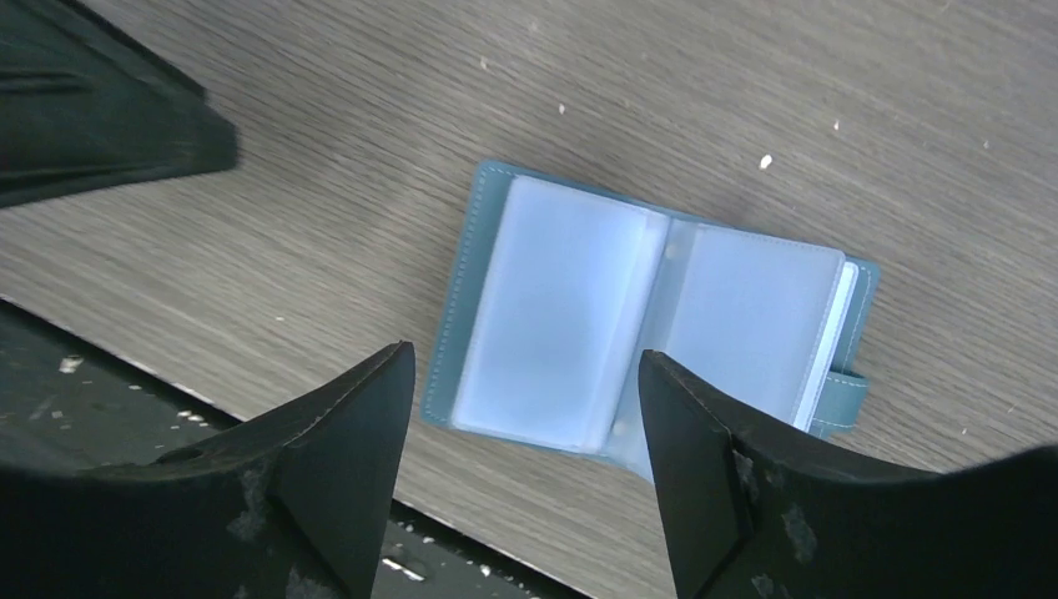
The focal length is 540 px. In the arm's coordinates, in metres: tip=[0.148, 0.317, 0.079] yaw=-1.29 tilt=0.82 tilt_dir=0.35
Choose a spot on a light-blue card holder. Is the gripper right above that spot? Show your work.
Light-blue card holder: pixel (600, 277)
Going straight down, the gripper lands at: (534, 337)
Error right in the image ≈ 0.024 m
Error up in the image ≈ 0.022 m
Image right, in the arm's axes = (cos(yaw), sin(yaw)) = (cos(-1.29), sin(-1.29)) = (0.277, -0.961)
Image up, in the arm's axes = (-sin(yaw), cos(yaw)) = (0.961, 0.277)
Move = error right * image right + error up * image up = 0.024 * (0.277, -0.961) + 0.022 * (0.961, 0.277) = (0.028, -0.017) m
New position = tip + move = (0.148, 0.317) + (0.028, -0.017) = (0.176, 0.300) m
Length of the move = sqrt(0.028^2 + (-0.017)^2) = 0.033 m
Lined up (within 0.02 m)? 0.033 >= 0.02, so no
